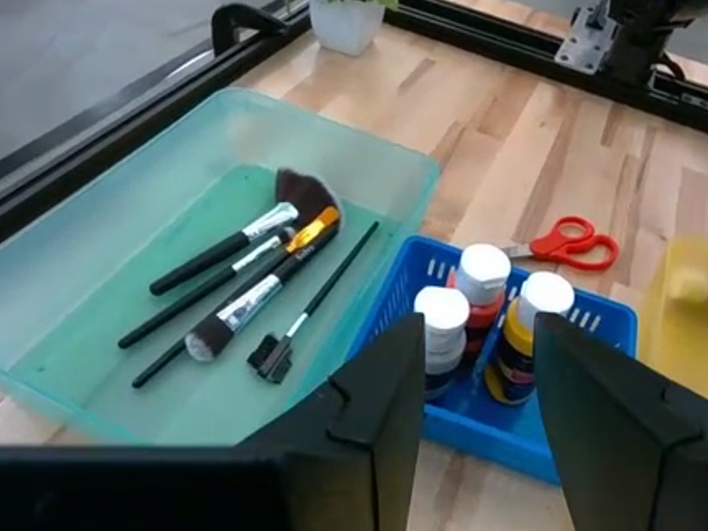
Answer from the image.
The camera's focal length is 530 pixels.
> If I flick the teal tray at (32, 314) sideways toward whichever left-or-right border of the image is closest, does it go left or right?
Left
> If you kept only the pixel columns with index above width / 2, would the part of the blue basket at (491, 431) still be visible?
Yes
